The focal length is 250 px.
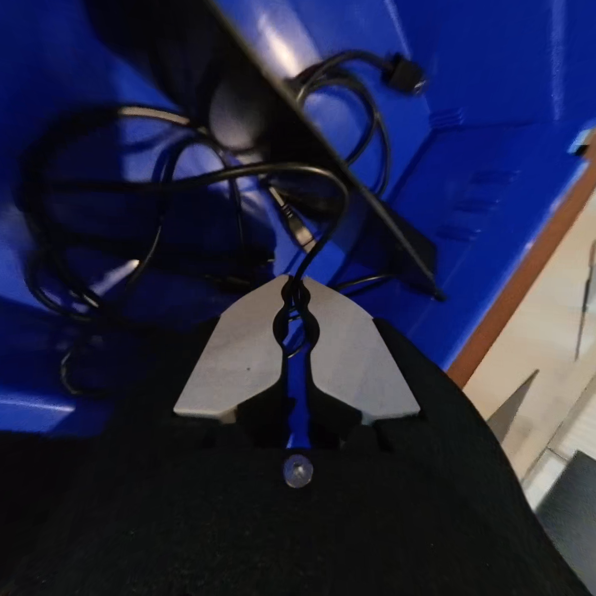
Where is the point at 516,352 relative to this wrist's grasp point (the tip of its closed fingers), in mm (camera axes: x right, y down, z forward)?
(360, 100, 268)

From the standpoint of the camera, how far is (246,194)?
0.149 meters

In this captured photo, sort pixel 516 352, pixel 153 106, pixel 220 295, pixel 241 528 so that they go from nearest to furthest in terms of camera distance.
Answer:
pixel 241 528
pixel 153 106
pixel 220 295
pixel 516 352

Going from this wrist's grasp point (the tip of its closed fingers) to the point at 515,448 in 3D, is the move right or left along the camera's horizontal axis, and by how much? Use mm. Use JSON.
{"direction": "right", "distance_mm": 848}

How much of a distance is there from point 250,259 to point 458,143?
18.3 centimetres

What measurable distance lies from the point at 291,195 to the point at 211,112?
0.181 ft

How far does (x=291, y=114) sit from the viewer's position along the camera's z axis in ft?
0.223

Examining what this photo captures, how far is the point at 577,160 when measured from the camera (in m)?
0.145

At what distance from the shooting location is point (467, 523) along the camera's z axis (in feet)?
0.137

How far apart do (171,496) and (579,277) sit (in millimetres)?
672

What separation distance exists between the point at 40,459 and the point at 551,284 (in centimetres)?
56.4

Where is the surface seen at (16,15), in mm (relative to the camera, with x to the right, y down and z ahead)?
(-98, -98, 87)

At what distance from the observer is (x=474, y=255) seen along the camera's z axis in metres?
0.157

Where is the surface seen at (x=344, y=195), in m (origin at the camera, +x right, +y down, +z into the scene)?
(0.017, -0.038, 0.092)

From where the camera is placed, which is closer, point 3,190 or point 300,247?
point 3,190

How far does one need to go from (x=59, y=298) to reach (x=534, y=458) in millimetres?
3846

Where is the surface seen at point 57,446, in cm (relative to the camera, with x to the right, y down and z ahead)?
(-12.6, 7.8, 13.2)

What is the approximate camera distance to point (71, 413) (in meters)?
0.096

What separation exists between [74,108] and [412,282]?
0.187m

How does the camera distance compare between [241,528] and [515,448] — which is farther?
[515,448]

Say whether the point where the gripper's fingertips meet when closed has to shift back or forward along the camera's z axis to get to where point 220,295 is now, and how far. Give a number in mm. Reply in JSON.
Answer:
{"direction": "forward", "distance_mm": 22}

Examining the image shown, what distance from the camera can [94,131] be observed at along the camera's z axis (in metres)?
0.107

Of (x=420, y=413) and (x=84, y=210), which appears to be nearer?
(x=420, y=413)

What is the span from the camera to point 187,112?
11.9 cm

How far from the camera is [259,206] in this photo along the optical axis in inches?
6.13

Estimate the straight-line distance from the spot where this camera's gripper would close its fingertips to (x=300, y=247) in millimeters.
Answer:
47

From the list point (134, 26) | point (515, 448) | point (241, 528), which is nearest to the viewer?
point (241, 528)
